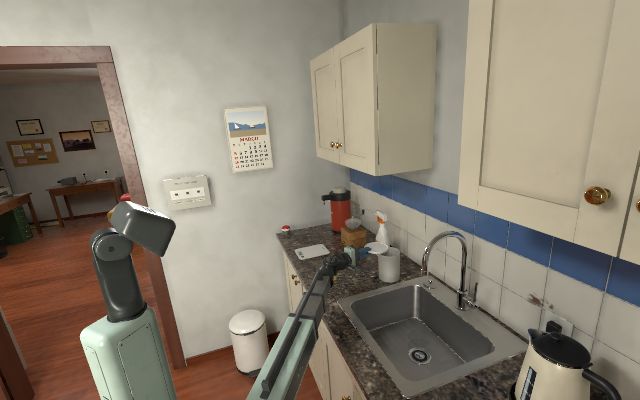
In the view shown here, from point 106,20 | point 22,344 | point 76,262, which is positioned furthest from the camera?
point 76,262

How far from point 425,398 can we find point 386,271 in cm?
63.2

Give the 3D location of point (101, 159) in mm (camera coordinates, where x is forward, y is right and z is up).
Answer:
(6112, -4414, 818)

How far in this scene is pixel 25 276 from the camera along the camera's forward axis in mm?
3861

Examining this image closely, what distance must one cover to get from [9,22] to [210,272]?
1.72 meters

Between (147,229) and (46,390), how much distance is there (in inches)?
102.38

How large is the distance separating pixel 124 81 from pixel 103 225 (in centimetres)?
506.7

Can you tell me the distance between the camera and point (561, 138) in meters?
0.60

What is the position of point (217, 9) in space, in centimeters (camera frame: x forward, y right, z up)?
(177.9, -60.3, 112.0)

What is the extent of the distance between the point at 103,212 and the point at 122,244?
714.6 centimetres

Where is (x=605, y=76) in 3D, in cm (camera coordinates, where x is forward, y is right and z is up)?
(50.9, 48.0, 20.8)

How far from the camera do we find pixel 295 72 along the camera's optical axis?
200.8 cm

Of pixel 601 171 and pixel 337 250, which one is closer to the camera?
pixel 601 171

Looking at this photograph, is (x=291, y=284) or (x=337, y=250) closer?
(x=337, y=250)

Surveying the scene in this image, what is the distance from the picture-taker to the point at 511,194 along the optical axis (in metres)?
0.71

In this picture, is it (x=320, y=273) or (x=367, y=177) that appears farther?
(x=367, y=177)

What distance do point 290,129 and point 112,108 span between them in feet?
3.42

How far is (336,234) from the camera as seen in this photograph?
211.7 cm

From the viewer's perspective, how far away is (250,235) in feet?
7.13

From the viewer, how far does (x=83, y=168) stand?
6.05 m

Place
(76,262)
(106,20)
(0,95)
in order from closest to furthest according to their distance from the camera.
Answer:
(106,20) < (76,262) < (0,95)

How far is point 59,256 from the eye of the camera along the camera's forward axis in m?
4.40

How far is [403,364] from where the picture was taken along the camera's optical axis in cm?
121.6
